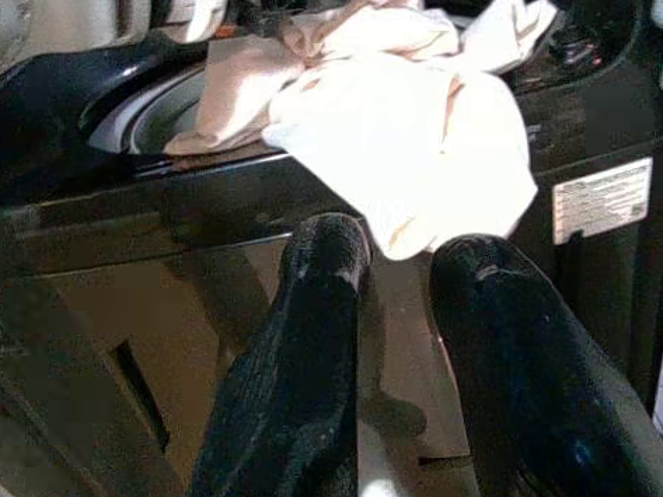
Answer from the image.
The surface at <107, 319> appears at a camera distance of 16.6 in.
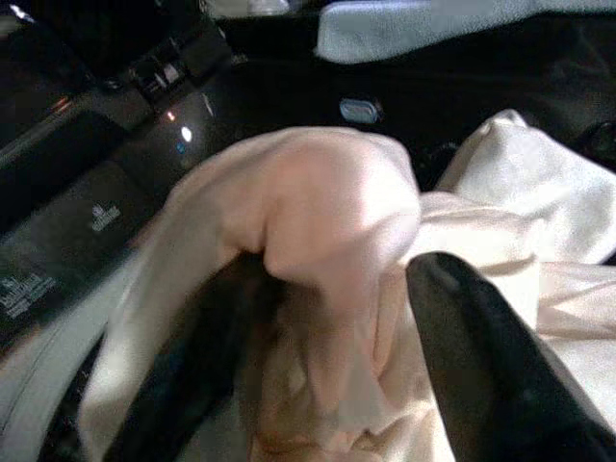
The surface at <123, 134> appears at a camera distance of 13.1 in.
